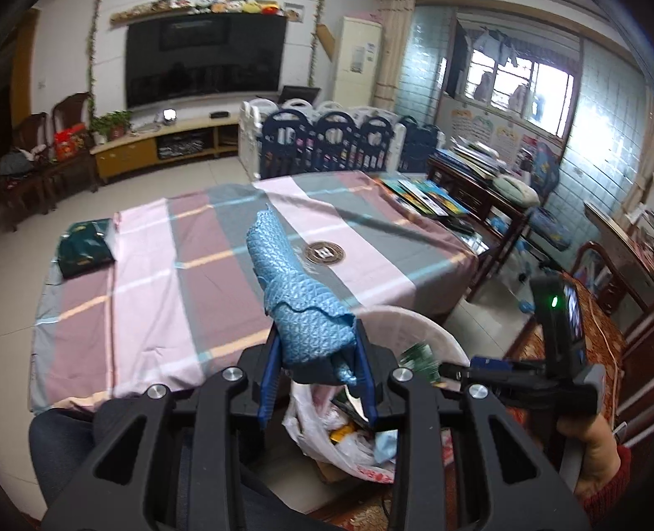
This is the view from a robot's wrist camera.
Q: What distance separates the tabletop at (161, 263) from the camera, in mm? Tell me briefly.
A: The camera sees the tabletop at (161, 263) at a depth of 434 millimeters.
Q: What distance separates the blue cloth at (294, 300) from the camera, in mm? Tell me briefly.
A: The camera sees the blue cloth at (294, 300) at a depth of 110 millimeters.
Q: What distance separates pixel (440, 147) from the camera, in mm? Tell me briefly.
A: The camera sees pixel (440, 147) at a depth of 2235 millimeters.
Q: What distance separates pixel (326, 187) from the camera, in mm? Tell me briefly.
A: The camera sees pixel (326, 187) at a depth of 781 millimeters.
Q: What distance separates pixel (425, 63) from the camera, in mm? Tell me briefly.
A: The camera sees pixel (425, 63) at a depth of 2071 millimeters.
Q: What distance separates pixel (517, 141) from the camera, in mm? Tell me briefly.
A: The camera sees pixel (517, 141) at a depth of 2360 millimeters.
